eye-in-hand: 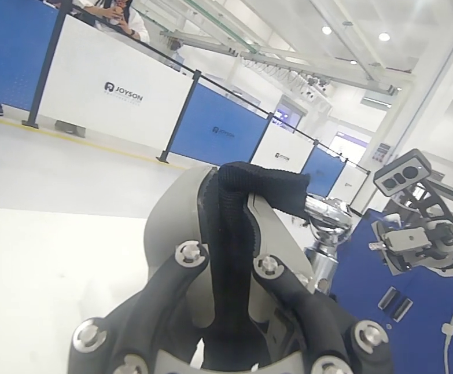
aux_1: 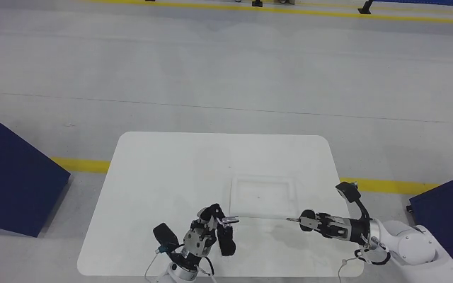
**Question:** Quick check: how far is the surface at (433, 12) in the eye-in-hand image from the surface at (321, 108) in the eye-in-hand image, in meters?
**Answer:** 2.73 metres

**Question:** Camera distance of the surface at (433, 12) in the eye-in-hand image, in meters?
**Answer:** 3.86 metres

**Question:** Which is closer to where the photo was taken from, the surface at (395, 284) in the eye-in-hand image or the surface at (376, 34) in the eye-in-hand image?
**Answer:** the surface at (395, 284) in the eye-in-hand image

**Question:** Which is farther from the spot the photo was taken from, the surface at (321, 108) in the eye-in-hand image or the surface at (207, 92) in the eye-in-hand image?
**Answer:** the surface at (321, 108) in the eye-in-hand image

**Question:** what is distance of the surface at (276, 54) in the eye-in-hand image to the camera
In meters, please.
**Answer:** 6.19 metres

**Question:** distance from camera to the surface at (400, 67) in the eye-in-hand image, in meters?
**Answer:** 5.44 metres

